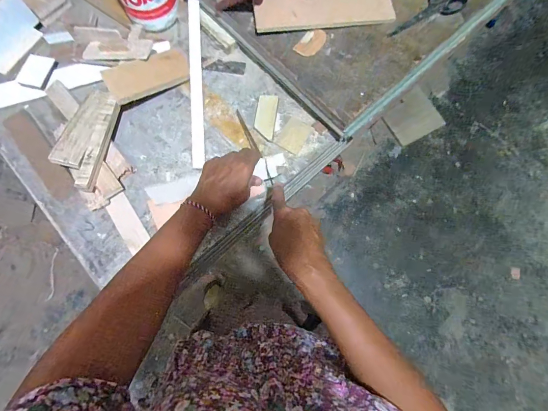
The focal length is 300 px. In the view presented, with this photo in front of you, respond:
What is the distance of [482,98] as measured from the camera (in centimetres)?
164.6

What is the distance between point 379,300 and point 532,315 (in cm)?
65.5

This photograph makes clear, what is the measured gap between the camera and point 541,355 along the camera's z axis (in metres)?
1.241

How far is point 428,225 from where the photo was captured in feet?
4.468

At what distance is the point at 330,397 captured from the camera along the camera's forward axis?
24.0 cm

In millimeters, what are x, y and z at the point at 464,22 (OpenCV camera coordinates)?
(345, -330, 552)

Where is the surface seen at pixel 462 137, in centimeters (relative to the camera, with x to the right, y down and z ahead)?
(95.2, -34.4, 154.0)

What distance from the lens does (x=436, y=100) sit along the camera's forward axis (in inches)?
64.93

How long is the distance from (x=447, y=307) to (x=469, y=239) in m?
0.327

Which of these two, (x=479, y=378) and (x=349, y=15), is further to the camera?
(x=479, y=378)

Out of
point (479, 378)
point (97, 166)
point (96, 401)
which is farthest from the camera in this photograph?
point (479, 378)

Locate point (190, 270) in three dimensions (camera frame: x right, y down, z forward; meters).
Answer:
(-0.129, 0.101, 0.471)

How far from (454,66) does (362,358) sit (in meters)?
1.871

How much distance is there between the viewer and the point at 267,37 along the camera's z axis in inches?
20.50

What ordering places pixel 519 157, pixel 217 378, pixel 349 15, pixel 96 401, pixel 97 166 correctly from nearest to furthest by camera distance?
pixel 96 401 < pixel 217 378 < pixel 97 166 < pixel 349 15 < pixel 519 157

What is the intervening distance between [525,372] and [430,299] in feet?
1.492

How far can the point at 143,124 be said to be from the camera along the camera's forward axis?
53.3 centimetres

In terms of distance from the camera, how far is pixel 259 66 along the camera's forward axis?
563mm

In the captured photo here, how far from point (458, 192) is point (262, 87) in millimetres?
1349

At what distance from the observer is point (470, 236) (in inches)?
54.48

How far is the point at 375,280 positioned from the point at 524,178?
92.5cm

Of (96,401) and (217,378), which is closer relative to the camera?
(96,401)

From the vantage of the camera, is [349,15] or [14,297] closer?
[349,15]
